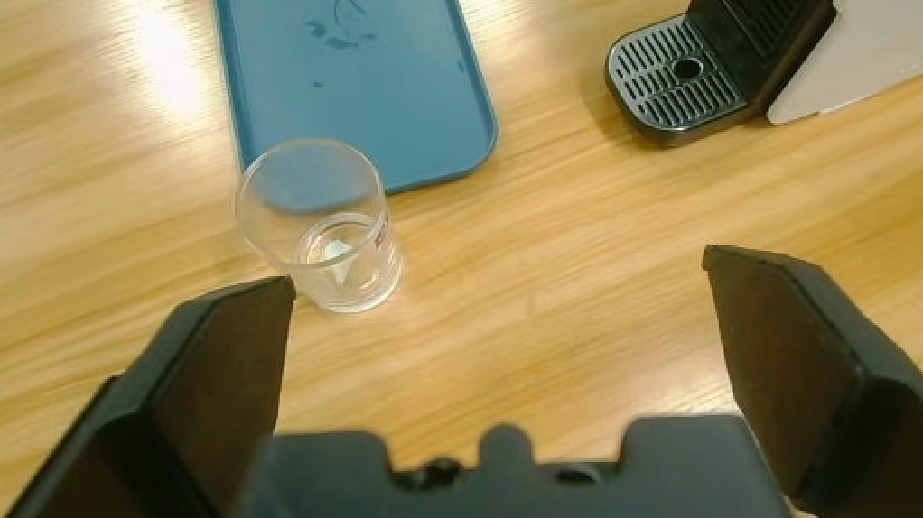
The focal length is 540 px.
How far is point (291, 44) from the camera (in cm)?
38.7
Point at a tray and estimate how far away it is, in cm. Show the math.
Location: (345, 38)
Edges: (229, 81), (467, 36)
Apparent span = √((467 − 229)² + (81 − 36)²) = 242 px
Actual span ≈ 17.0 cm
Distance = focal length × actual span / apparent span = 540 × 17.0 / 242 = 37.9 cm
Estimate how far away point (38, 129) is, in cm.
36.3
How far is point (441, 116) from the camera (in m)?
0.373
